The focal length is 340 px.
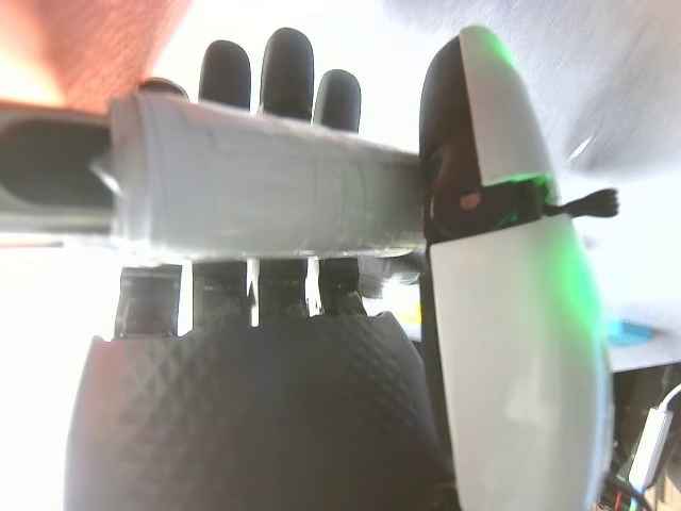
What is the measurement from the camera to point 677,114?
12.7 centimetres

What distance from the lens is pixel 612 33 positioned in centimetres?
11.1

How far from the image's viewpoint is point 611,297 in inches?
11.27

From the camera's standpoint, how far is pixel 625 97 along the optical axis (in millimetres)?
128

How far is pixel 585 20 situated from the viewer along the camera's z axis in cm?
11.1

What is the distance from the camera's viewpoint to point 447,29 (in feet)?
0.427

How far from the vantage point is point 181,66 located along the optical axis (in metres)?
0.179

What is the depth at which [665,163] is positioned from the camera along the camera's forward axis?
0.489ft
